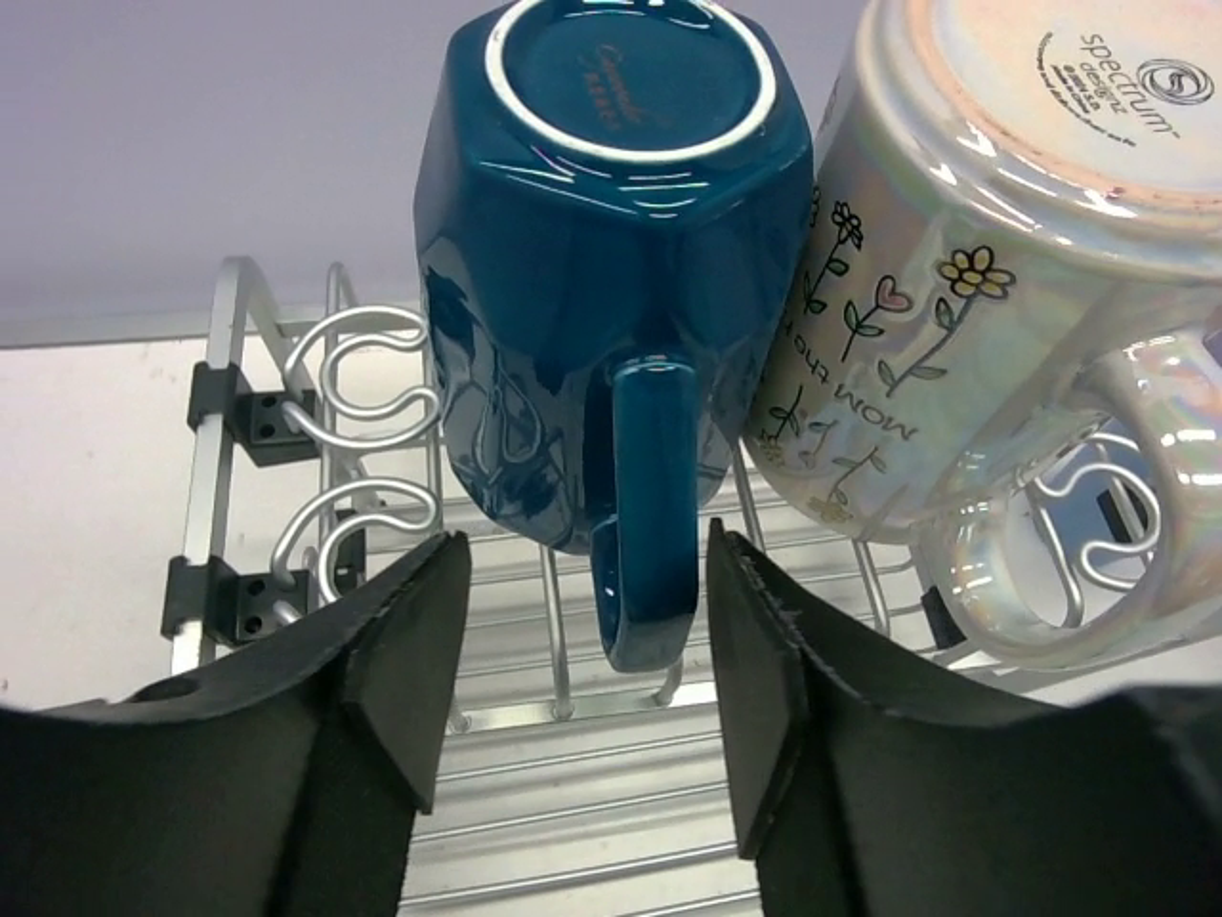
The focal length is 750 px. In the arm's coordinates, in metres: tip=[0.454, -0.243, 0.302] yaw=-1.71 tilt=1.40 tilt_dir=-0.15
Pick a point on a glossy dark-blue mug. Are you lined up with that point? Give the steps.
Glossy dark-blue mug: at (617, 172)
Going straight down, the gripper lands at: (574, 661)
Offset right in the picture ≈ 0.000 m
Offset up in the picture ≈ 0.033 m
Picture right, in the arm's axes = (cos(yaw), sin(yaw)) = (cos(-1.71), sin(-1.71)) = (-0.139, -0.990)
Picture up, in the arm's axes = (-sin(yaw), cos(yaw)) = (0.990, -0.139)
Move = offset right × picture right + offset up × picture up = 0.000 × (-0.139, -0.990) + 0.033 × (0.990, -0.139) = (0.033, -0.005) m
Target = tip + move = (0.454, -0.243) + (0.033, -0.005) = (0.487, -0.248) m
Length of the move = √(0.033² + (-0.005)²) = 0.033 m
Lined up (within 0.02 m)? 0.033 ≥ 0.02, so no
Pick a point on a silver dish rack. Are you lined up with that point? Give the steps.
Silver dish rack: at (583, 797)
Going straight down, the gripper lands at: (574, 661)
Offset right in the picture ≈ 0.012 m
Offset up in the picture ≈ 0.002 m
Picture right, in the arm's axes = (cos(yaw), sin(yaw)) = (cos(-1.71), sin(-1.71)) = (-0.139, -0.990)
Picture up, in the arm's axes = (-sin(yaw), cos(yaw)) = (0.990, -0.139)
Move = offset right × picture right + offset up × picture up = 0.012 × (-0.139, -0.990) + 0.002 × (0.990, -0.139) = (0.000, -0.012) m
Target = tip + move = (0.454, -0.243) + (0.000, -0.012) = (0.454, -0.255) m
Length of the move = √(0.000² + (-0.012)²) = 0.012 m
Lined up (within 0.02 m)? 0.012 < 0.02, so yes
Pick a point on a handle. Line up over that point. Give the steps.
Handle: at (646, 545)
Going straight down, the gripper lands at: (574, 661)
Offset right in the picture ≈ 0.010 m
Offset up in the picture ≈ -0.001 m
Picture right, in the arm's axes = (cos(yaw), sin(yaw)) = (cos(-1.71), sin(-1.71)) = (-0.139, -0.990)
Picture up, in the arm's axes = (-sin(yaw), cos(yaw)) = (0.990, -0.139)
Move = offset right × picture right + offset up × picture up = 0.010 × (-0.139, -0.990) + (-0.001) × (0.990, -0.139) = (-0.002, -0.010) m
Target = tip + move = (0.454, -0.243) + (-0.002, -0.010) = (0.452, -0.253) m
Length of the move = √((-0.002)² + (-0.010)²) = 0.010 m
Lined up already (within 0.02 m)? 0.010 < 0.02, so yes
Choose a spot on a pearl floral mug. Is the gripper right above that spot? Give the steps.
Pearl floral mug: at (1007, 287)
Going straight down, the gripper lands at: (574, 661)
Offset right in the picture ≈ 0.065 m
Offset up in the picture ≈ 0.028 m
Picture right, in the arm's axes = (cos(yaw), sin(yaw)) = (cos(-1.71), sin(-1.71)) = (-0.139, -0.990)
Picture up, in the arm's axes = (-sin(yaw), cos(yaw)) = (0.990, -0.139)
Move = offset right × picture right + offset up × picture up = 0.065 × (-0.139, -0.990) + 0.028 × (0.990, -0.139) = (0.019, -0.068) m
Target = tip + move = (0.454, -0.243) + (0.019, -0.068) = (0.473, -0.311) m
Length of the move = √(0.019² + (-0.068)²) = 0.071 m
Lined up (within 0.02 m)? 0.071 ≥ 0.02, so no
